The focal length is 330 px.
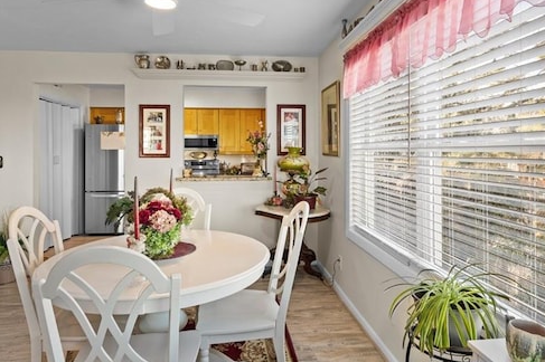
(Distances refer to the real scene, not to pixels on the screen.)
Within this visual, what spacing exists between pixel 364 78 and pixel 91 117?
15.8 feet

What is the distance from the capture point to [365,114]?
255 centimetres

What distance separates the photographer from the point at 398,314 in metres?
2.00

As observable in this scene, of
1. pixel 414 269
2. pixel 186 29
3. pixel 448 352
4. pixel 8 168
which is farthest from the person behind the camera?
pixel 8 168

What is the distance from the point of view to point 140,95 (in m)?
3.69

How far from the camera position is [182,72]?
3.60 meters

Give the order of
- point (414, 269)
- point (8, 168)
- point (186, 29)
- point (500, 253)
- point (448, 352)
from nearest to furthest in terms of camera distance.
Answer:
point (448, 352), point (500, 253), point (414, 269), point (186, 29), point (8, 168)

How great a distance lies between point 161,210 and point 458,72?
1507mm

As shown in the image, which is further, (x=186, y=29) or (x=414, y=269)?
(x=186, y=29)

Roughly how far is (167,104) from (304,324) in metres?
2.69

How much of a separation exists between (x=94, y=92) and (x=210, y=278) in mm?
5111

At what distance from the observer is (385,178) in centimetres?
225

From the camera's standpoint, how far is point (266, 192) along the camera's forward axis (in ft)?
12.8

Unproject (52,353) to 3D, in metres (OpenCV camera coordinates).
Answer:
(-0.76, 0.59, 1.15)

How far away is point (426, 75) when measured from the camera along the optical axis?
1.69 meters

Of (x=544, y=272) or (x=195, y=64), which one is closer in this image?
(x=544, y=272)

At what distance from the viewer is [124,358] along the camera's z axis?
1.39 meters

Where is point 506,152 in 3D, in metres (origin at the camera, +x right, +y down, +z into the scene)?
(0.83, -0.10, 1.21)

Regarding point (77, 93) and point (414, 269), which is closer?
point (414, 269)

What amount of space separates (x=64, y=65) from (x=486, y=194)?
407 cm

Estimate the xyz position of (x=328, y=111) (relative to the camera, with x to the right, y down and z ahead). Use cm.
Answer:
(57, -73, 344)

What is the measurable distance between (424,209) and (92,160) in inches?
191

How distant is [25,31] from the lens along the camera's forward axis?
298 centimetres
